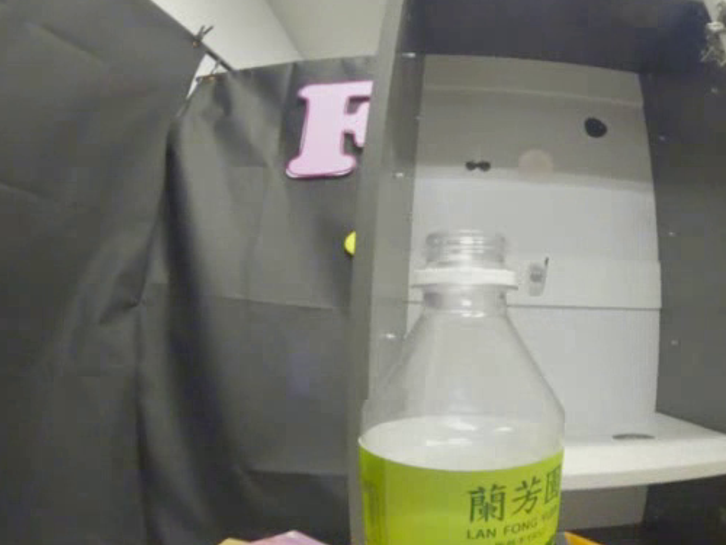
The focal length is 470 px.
Operator: please estimate depth for the cabinet at pixel 558,208
Robot: 62.3 centimetres.
Operator: Compute the norm of the vector from the cabinet at pixel 558,208 to the spot at pixel 158,194.
Robot: 101.5 centimetres.
Operator: Need depth of the spot at pixel 158,194 from the camera.
Robot: 116.9 centimetres.
Operator: Tell me if the shelf at pixel 659,449 is beyond 23 centimetres from the camera. True or false?
Robot: True.
Operator: Find the distance between the spot at pixel 424,45 and the camera.
Robot: 64.9 centimetres.
Operator: Estimate, in the real 3D scene, the distance from the shelf at pixel 659,449 to the spot at pixel 494,54.
Robot: 70.4 centimetres.
Operator: How much distance lies between the spot at pixel 424,45 and the spot at pixel 471,430, point to point?
Robot: 71.0 centimetres.
Operator: Give the depth of the spot at pixel 180,388 relative to the camera.
Robot: 99.7 centimetres.
